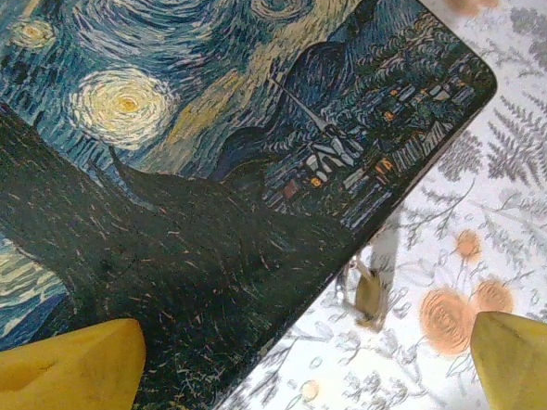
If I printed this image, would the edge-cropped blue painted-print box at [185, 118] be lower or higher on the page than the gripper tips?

higher

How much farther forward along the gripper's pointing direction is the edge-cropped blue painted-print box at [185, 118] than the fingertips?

0.057 meters

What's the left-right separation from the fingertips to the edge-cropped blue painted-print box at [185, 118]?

0.042 meters to the left

